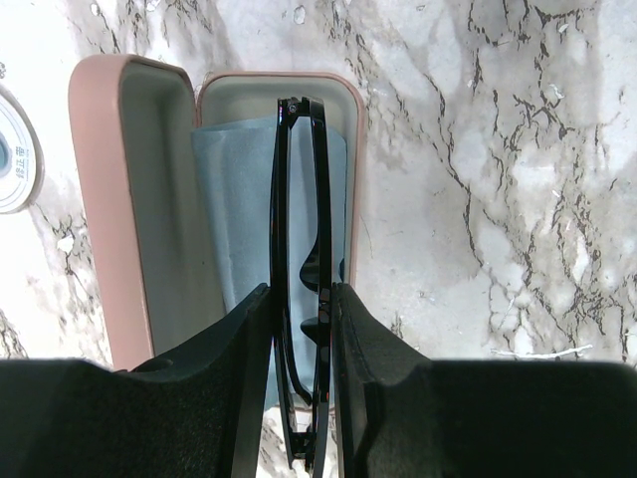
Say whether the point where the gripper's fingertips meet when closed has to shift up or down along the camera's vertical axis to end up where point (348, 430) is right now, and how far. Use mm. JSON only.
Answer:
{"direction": "down", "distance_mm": 17}

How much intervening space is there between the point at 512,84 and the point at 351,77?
0.062 metres

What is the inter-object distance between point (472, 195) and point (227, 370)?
13.2 centimetres

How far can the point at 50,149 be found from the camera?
200 mm

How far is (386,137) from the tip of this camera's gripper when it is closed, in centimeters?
7.4

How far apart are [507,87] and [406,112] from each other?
0.039m

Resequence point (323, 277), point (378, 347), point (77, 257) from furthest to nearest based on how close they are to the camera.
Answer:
point (77, 257) → point (323, 277) → point (378, 347)

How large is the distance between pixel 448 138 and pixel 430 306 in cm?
7.7

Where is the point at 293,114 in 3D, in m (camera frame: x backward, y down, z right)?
(-0.129, -0.043, -0.010)

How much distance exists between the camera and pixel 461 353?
0.191 meters

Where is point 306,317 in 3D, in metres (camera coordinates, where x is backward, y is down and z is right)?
(-0.142, 0.026, -0.006)

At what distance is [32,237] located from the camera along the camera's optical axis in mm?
221

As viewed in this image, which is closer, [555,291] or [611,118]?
[611,118]

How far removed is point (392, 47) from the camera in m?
0.153

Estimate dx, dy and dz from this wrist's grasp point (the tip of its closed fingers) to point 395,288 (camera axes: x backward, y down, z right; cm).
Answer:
(-3.8, 0.3, 4.2)

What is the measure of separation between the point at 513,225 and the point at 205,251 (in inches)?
5.30

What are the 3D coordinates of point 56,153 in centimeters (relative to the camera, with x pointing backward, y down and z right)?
(-20.0, -4.7, -13.8)

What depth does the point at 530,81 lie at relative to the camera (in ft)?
0.485

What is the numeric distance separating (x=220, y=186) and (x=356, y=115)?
65 mm

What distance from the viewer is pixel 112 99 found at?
97 mm

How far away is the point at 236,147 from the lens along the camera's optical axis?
0.160 metres

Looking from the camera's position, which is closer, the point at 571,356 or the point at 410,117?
the point at 410,117

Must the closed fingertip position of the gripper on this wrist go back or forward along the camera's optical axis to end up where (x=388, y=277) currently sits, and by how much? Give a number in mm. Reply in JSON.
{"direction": "forward", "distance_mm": 36}

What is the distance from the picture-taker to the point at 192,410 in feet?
0.171

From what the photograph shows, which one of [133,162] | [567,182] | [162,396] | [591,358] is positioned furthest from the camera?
[591,358]

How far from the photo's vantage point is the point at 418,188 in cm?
16.9
